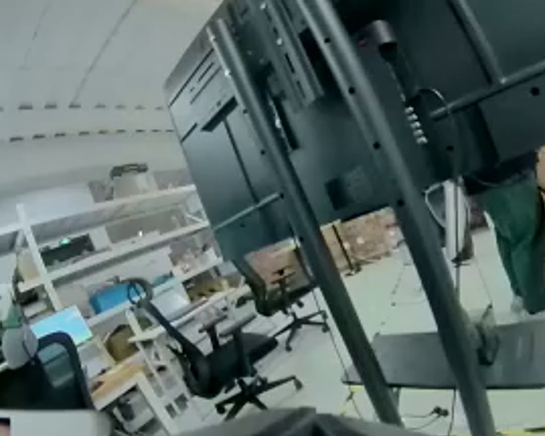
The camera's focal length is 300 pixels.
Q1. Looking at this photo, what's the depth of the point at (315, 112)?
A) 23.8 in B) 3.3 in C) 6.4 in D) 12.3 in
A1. A

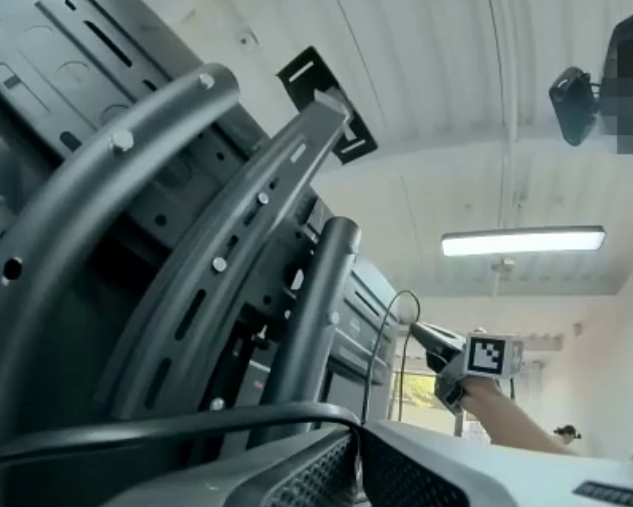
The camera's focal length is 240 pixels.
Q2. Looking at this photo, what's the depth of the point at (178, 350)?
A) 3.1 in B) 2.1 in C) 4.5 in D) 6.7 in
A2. D

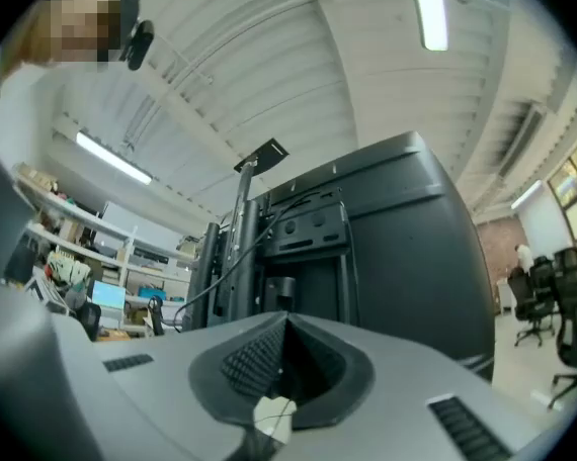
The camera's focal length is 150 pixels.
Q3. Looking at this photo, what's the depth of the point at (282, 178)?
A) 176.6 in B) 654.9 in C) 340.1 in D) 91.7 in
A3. D

